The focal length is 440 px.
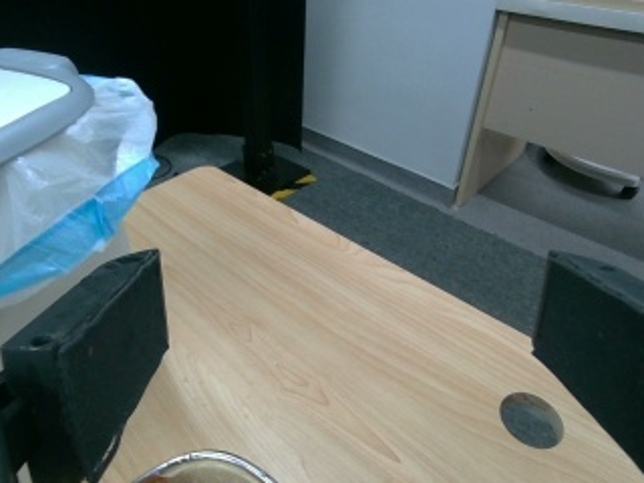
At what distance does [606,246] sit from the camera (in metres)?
1.483

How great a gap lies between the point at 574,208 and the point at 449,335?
1485 millimetres

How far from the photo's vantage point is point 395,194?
1717 mm

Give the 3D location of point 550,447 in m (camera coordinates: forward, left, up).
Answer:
(0.349, -0.181, -0.164)

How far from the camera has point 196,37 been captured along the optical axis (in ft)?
5.375

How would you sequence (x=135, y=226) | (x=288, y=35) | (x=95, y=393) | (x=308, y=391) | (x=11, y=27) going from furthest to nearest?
(x=288, y=35)
(x=11, y=27)
(x=135, y=226)
(x=308, y=391)
(x=95, y=393)

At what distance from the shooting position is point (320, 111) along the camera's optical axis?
1.887 meters

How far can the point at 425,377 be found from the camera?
0.396m

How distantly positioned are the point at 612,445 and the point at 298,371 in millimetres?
261

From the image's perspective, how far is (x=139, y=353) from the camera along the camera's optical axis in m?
0.081

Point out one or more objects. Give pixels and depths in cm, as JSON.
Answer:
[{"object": "desk", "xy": [620, 91], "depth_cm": 115.1}, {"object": "round grey cap", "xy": [530, 419], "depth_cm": 36.9}]

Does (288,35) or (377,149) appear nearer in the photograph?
(288,35)

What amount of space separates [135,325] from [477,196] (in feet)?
5.792

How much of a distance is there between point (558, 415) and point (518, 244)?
1211 millimetres

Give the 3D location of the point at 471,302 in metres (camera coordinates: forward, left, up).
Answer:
(1.276, -0.433, -0.178)

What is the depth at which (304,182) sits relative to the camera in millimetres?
1783

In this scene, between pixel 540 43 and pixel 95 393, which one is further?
pixel 540 43

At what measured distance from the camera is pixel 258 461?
1.100 ft
